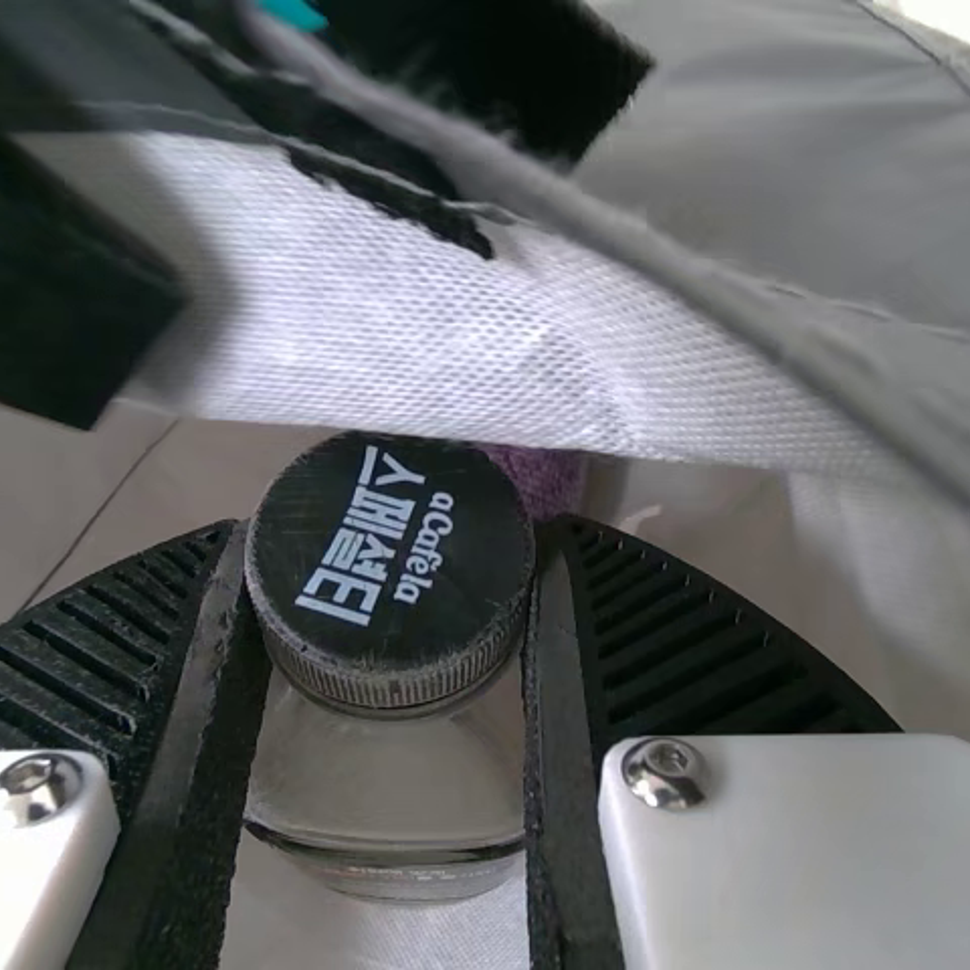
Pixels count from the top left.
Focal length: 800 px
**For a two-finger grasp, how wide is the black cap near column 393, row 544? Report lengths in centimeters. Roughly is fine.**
approx. 4 cm

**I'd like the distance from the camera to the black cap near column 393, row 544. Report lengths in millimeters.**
approx. 102 mm

